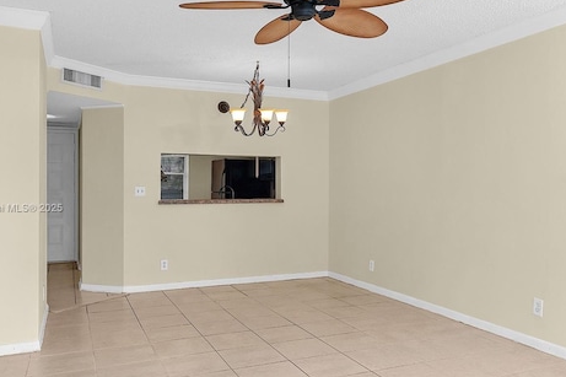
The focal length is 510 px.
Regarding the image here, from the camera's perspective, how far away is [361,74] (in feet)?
18.1

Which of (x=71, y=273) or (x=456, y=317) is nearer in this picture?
(x=456, y=317)

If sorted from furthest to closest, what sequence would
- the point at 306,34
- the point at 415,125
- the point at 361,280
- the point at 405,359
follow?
the point at 361,280 > the point at 415,125 > the point at 306,34 > the point at 405,359

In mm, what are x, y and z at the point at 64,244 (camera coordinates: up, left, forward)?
(-878, 3371, 7949)

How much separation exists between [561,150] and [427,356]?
1720 mm

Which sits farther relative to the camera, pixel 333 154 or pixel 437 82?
pixel 333 154

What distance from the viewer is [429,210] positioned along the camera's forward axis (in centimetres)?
479

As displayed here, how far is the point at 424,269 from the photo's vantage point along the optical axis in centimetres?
484

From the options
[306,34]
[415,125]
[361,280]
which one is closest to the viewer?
[306,34]

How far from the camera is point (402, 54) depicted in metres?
4.73

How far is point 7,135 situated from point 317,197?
150 inches

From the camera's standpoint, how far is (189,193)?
6176 millimetres

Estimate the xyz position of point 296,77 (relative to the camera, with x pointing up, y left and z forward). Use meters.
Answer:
(1.22, -0.15, 5.70)

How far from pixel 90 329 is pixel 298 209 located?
301cm

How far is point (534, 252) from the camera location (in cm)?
369

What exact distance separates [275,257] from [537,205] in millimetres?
3381

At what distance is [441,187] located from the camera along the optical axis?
4.64m

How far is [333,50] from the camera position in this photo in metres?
4.60

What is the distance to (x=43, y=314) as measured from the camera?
427 centimetres

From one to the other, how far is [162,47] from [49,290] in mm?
3113

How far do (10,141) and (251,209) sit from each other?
10.1 feet

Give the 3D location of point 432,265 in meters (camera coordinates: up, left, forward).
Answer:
(-0.73, -1.41, 4.73)
